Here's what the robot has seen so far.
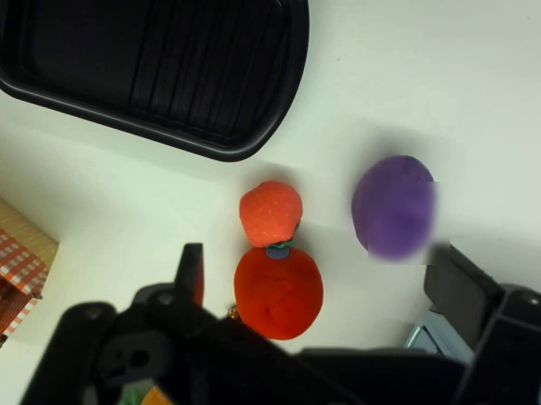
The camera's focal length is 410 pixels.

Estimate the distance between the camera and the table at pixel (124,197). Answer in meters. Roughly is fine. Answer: 0.39 metres.
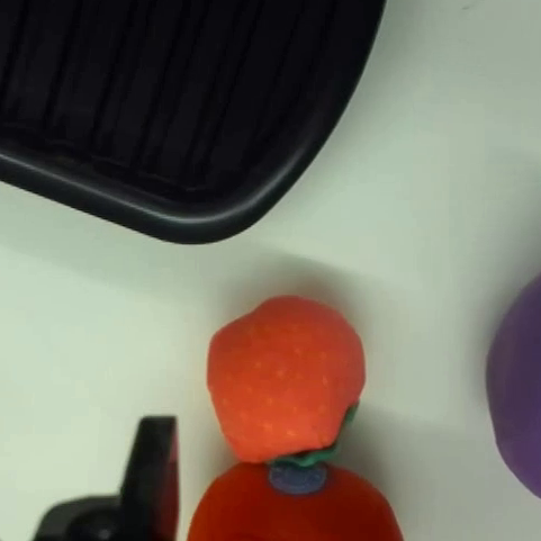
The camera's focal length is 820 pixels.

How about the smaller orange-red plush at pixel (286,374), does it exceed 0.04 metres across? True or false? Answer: True.
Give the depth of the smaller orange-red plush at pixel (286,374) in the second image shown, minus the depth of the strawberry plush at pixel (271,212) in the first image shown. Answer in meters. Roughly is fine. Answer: -0.07 metres.
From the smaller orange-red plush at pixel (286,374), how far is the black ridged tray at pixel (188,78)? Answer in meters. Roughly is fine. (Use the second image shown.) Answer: 0.11 metres.
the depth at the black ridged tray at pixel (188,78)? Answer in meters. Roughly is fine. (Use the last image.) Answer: 0.29 metres.
